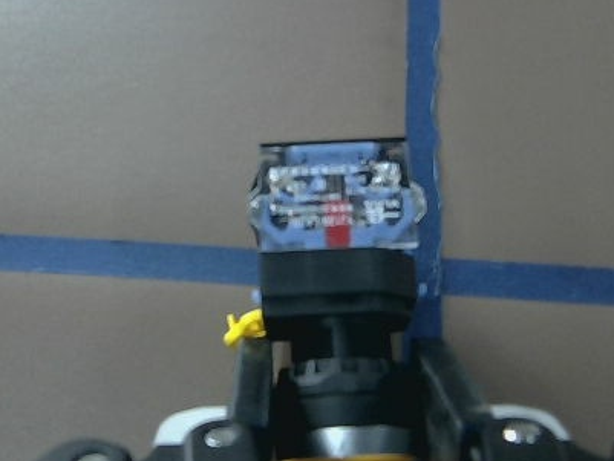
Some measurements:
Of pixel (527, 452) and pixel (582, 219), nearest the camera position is pixel (527, 452).
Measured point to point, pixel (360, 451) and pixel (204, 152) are 9 cm apart.
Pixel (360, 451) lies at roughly 13 cm from the camera.
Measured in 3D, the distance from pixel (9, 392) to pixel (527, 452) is 12 cm.
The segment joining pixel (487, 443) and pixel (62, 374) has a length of 10 cm.
